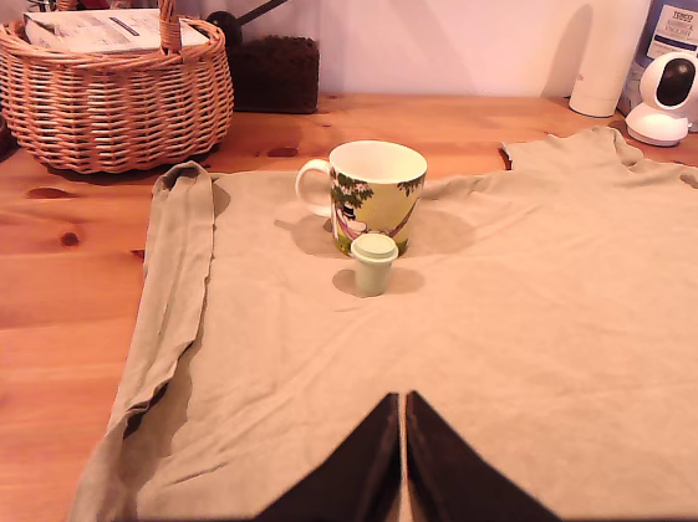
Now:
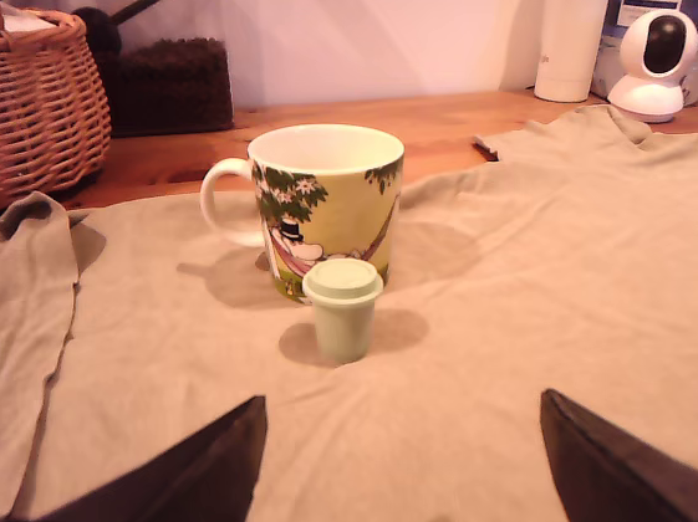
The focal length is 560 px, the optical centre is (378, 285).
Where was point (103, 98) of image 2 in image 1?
[231, 90]
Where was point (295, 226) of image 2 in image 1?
[351, 210]
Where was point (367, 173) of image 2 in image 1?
[399, 184]
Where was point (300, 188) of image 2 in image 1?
[357, 188]
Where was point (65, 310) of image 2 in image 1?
[208, 240]
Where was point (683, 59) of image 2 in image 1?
[690, 96]
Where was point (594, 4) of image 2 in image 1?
[627, 38]
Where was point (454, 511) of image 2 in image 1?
[411, 374]
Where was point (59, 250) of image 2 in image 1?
[203, 201]
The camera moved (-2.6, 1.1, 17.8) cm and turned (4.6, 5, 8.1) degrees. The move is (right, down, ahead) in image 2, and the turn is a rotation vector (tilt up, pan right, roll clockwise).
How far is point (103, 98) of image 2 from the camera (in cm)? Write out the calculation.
In image 1: (231, 90)
Lens distortion: small
Without the rotation = (231, 90) rotated by (-4.6, -5, -8.1) degrees = (158, 160)
Shift in y = 160 - 98 = 62 px
Pixels from centre = 160 - 285 = -125 px
Depth = (focal length · move down - pixels from centre · move ahead) / shift = (560 · 1.1 - (-125) · 17.8) / 62 = (616 - (-2225)) / 62 = 2841 / 62 = 45.8 cm
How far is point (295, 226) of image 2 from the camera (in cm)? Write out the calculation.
In image 1: (351, 210)
Lens distortion: small
Without the rotation = (351, 210) rotated by (-4.6, -5, -8.1) degrees = (295, 263)
Shift in y = 263 - 226 = 37 px
Pixels from centre = 263 - 285 = -22 px
Depth = (focal length · move down - pixels from centre · move ahead) / shift = (560 · 1.1 - (-22) · 17.8) / 37 = (616 - (-391.6)) / 37 = 1007.6 / 37 = 27.2 cm
